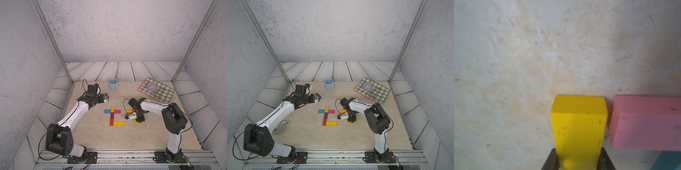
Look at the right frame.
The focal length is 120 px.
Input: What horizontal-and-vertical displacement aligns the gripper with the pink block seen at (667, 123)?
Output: 45 mm right / 41 mm up
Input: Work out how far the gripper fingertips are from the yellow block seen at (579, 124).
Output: 41 mm
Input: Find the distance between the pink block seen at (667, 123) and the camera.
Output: 63 mm
